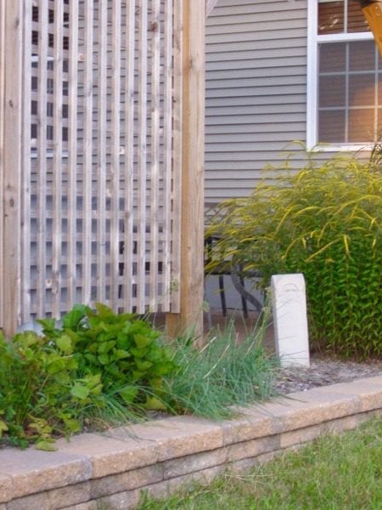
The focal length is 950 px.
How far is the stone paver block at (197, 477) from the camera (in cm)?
374.8
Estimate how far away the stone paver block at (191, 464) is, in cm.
376.0
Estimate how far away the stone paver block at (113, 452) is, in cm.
346.7
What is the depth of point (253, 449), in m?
4.039
